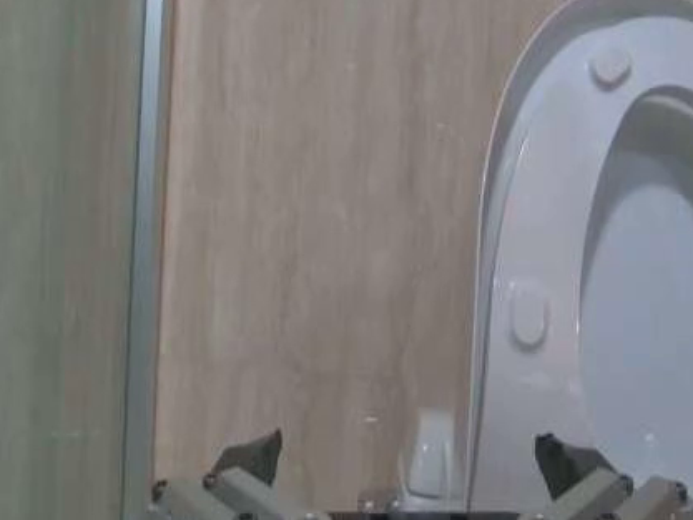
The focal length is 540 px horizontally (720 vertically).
**Depth estimate for the spot at x=326, y=152, please. Measure in mm.**
809 millimeters

**distance from the spot at x=632, y=456 to the spot at x=42, y=196? Measure in mm.**
756 millimeters

**Between the spot at x=580, y=195 and the spot at x=203, y=143, how far is it? Measure in mm.**
551 millimeters

**Depth estimate for the spot at x=580, y=195, please. Measure in mm.**
468 millimeters

**What's the range from the camera to the spot at x=203, y=143? Measure in mm.**
817 millimeters

**the depth at the spot at x=316, y=429? Measure in mm.**
801 millimeters

